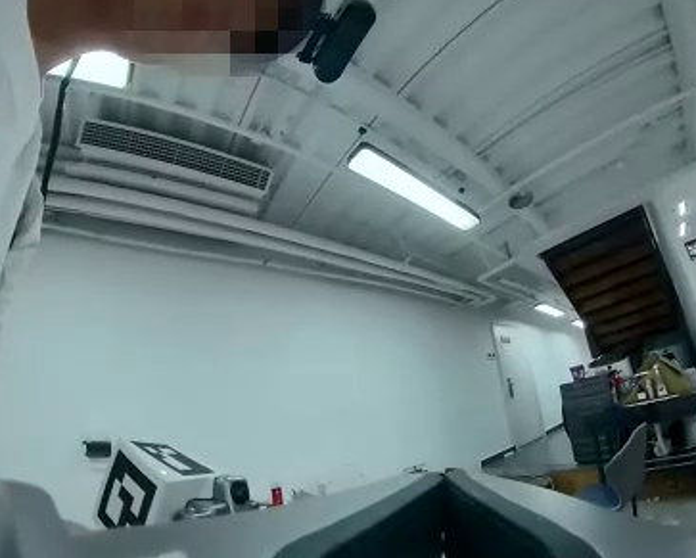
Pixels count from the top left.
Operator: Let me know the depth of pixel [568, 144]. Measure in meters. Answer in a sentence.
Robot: Seen from the camera, pixel [568, 144] lies at a depth of 1.83 m.
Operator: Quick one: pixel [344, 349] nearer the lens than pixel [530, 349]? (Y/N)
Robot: Y
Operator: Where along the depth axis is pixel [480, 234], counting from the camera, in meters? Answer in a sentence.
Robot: Pixel [480, 234] lies at roughly 3.01 m from the camera.
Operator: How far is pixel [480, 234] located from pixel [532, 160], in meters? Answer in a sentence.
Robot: Pixel [480, 234] and pixel [532, 160] are 1.10 m apart.
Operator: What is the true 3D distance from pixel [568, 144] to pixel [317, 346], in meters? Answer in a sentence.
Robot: Measured in 3D, the distance from pixel [568, 144] to pixel [317, 346] is 2.76 m.
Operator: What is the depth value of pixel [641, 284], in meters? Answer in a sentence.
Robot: The z-distance from the camera to pixel [641, 284] is 2.43 m.
